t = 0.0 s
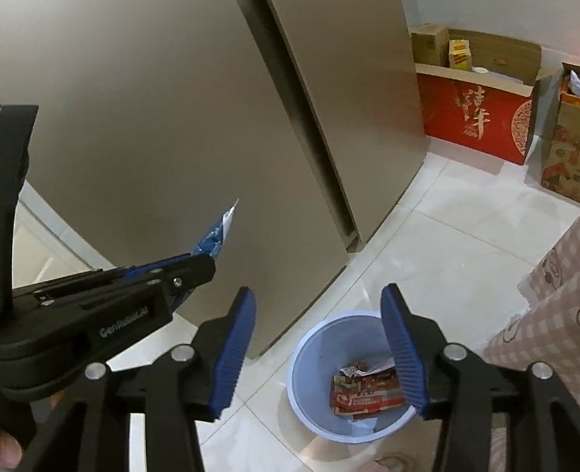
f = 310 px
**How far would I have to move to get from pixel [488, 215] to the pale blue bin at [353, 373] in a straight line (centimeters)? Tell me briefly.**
Straight line: 64.7 cm.

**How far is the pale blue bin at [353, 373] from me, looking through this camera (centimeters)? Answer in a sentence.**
I'd estimate 66.3 cm.

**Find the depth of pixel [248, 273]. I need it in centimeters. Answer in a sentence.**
Pixel [248, 273] sits about 64.4 cm away.

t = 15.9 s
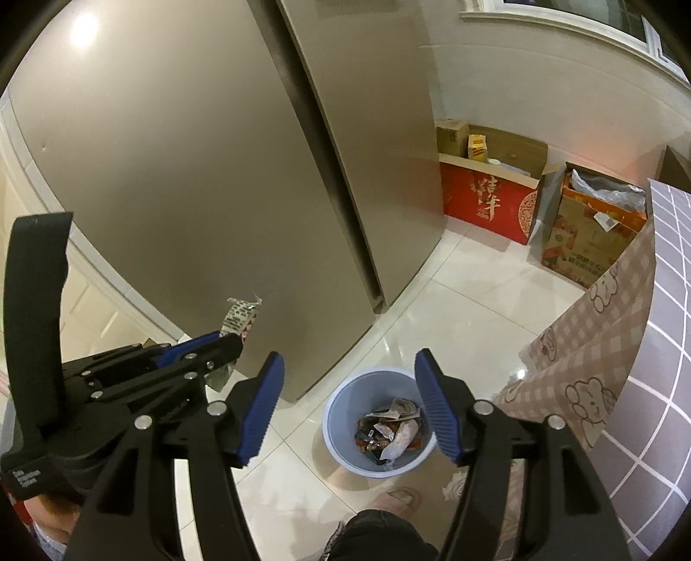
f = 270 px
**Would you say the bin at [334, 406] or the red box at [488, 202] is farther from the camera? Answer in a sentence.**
The farther one is the red box.

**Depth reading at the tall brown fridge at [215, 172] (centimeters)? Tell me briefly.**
Around 34.2 cm.

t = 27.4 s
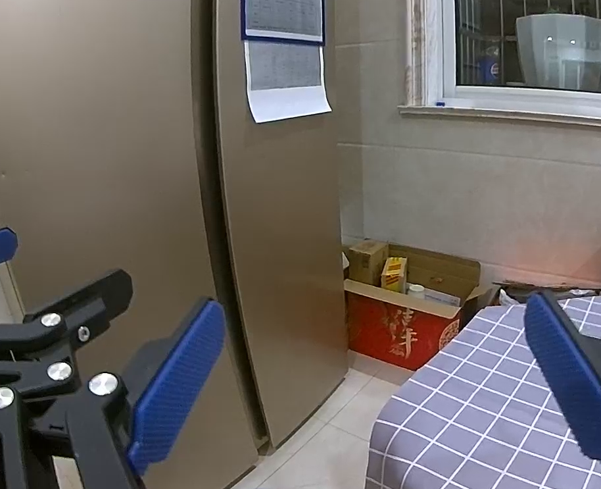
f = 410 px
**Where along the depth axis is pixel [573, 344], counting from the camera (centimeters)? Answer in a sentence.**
I'd estimate 8.2 cm.

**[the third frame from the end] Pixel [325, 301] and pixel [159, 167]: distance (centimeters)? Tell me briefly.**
Approximately 63.7 cm.

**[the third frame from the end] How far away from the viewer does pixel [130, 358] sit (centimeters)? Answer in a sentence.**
Its depth is about 101.0 cm.

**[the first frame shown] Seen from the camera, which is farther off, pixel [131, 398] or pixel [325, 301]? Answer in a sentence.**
That's pixel [325, 301].

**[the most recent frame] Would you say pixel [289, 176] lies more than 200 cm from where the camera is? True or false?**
False.

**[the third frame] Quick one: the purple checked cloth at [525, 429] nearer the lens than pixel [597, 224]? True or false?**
True.

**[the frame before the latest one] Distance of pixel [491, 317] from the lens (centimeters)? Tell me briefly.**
Looks like 83.4 cm.

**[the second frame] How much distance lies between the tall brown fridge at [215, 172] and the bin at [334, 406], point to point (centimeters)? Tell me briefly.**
Around 52.6 cm, point to point.

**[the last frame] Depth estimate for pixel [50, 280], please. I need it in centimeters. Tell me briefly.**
Looks like 56.0 cm.

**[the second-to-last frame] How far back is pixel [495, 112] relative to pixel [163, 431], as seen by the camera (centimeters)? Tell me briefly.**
74.3 cm, approximately.

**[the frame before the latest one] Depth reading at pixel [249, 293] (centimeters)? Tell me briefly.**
49.7 cm, roughly.

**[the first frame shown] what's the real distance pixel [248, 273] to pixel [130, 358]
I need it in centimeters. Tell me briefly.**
Roughly 75.6 cm.

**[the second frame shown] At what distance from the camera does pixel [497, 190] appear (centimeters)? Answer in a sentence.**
That's 88.6 cm.

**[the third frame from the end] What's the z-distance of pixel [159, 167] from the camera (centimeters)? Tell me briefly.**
41.1 cm, roughly.

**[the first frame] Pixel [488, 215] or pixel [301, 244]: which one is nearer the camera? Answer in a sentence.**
Pixel [301, 244] is closer to the camera.

